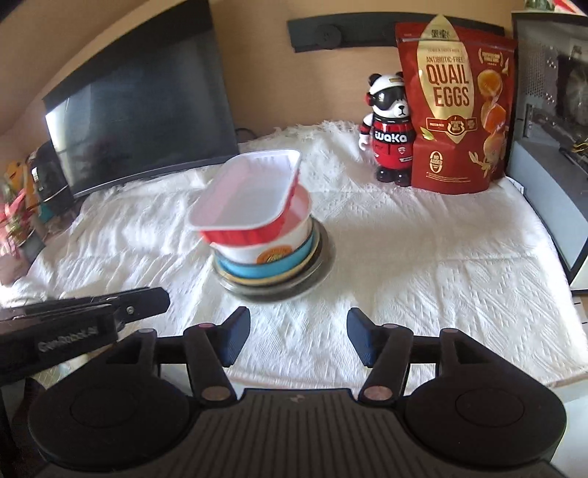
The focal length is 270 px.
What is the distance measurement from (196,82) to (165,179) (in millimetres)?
262

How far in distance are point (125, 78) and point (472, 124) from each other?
32.13 inches

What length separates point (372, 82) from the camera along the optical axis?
1.459 ft

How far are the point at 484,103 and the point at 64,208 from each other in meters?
1.357

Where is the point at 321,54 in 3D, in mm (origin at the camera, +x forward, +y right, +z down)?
(512, 54, -437)

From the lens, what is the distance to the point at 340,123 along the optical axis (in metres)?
0.602

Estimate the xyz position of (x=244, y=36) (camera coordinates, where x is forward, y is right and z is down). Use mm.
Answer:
(505, -127, -503)

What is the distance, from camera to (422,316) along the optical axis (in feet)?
1.106

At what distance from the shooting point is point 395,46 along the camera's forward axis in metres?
0.454

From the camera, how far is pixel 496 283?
34.0 centimetres

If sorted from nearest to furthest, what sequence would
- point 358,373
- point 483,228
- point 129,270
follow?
point 358,373
point 483,228
point 129,270

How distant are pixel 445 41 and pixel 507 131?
0.241 metres

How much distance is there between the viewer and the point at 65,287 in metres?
0.504

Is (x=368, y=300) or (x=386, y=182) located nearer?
(x=368, y=300)

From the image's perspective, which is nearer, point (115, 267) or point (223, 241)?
point (223, 241)

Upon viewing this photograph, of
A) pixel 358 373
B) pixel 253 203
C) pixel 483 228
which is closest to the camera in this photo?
pixel 358 373

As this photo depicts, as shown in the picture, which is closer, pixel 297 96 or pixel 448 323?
pixel 448 323

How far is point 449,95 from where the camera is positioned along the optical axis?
1.253ft

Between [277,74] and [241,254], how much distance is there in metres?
0.489

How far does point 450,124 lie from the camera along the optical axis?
41.2cm

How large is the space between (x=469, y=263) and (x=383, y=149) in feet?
0.930

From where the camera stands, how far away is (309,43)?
1.614 ft

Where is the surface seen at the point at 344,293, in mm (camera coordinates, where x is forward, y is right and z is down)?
(389, 67, 69)
